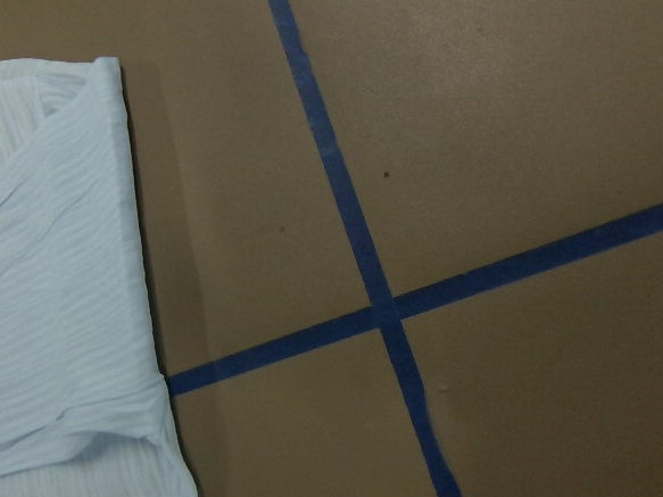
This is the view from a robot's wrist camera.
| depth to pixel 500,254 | 22.0cm |
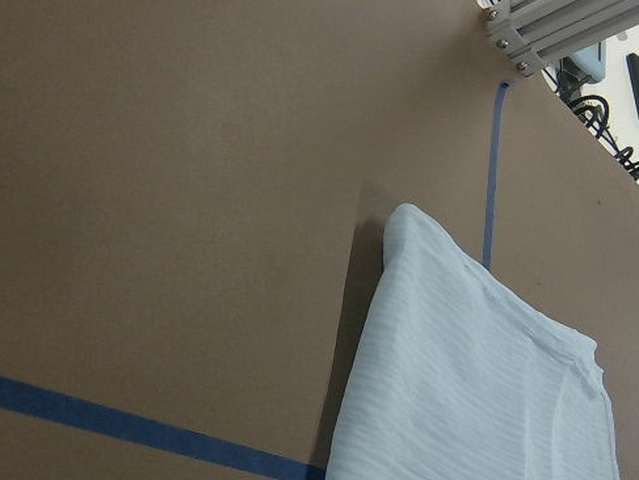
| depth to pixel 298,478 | 29.2cm |
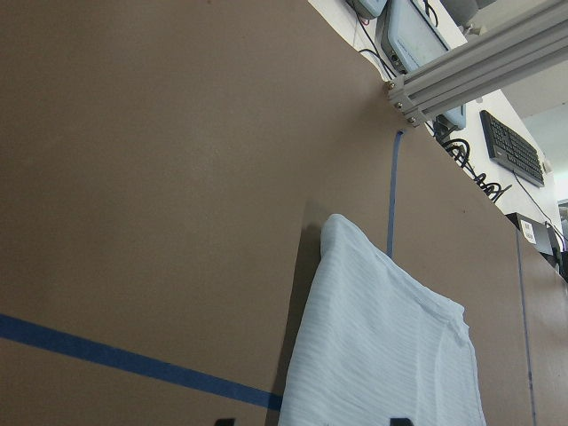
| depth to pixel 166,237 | 26.5cm |
